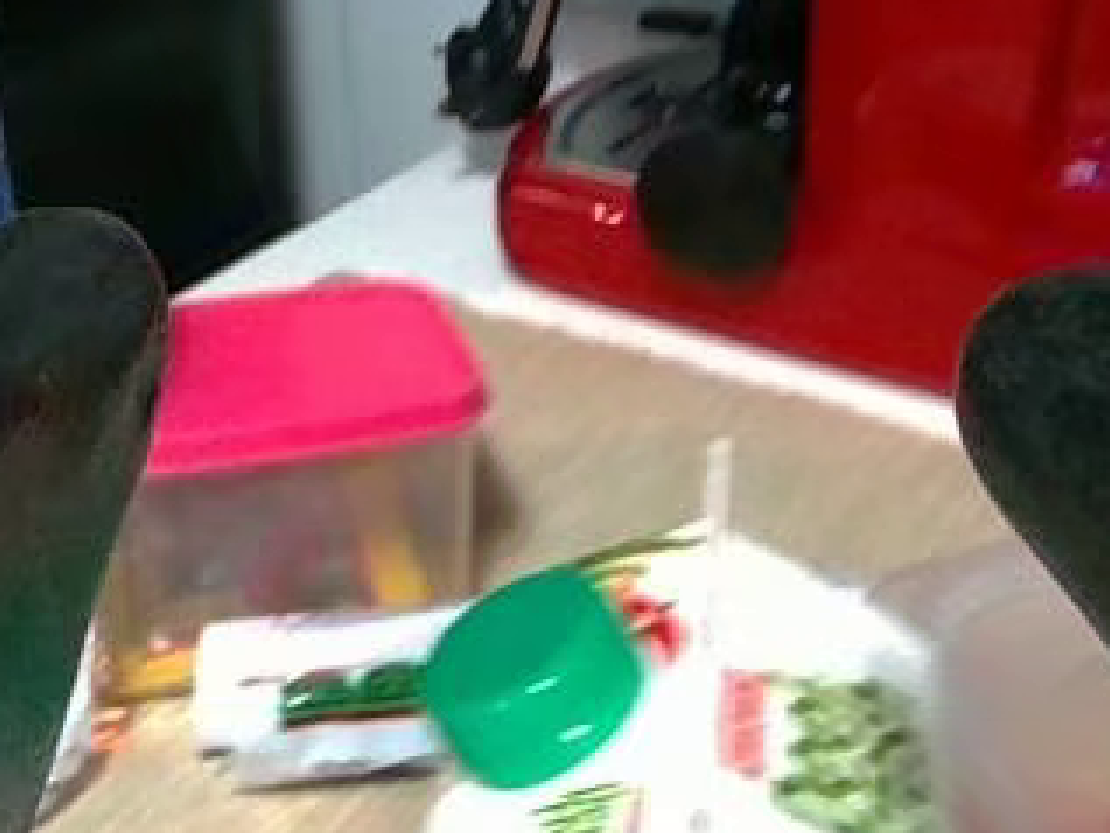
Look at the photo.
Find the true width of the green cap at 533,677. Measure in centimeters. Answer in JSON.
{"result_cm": 2.7}
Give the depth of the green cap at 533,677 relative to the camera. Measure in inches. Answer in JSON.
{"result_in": 6.9}
